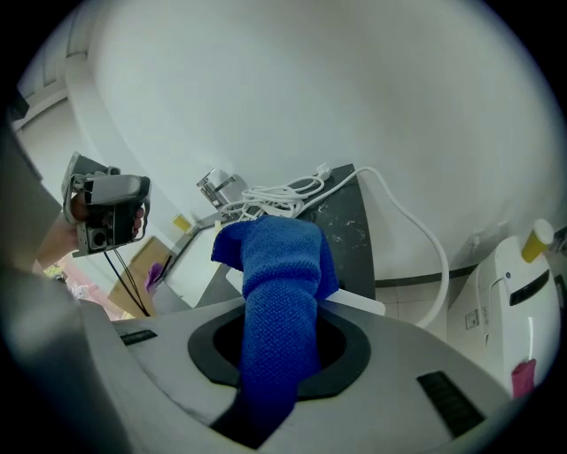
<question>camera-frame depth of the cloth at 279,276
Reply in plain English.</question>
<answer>From where the picture was taken, the cloth at 279,276 is about 0.077 m away.</answer>
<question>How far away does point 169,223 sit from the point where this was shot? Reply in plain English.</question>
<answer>The distance between the lens and point 169,223 is 1.051 m.</answer>
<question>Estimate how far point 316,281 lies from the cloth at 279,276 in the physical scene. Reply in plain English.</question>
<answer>Point 316,281 lies at a distance from the cloth at 279,276 of about 0.027 m.</answer>
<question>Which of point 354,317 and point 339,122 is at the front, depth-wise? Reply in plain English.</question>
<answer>Between point 354,317 and point 339,122, the one that comes first in depth is point 354,317.</answer>
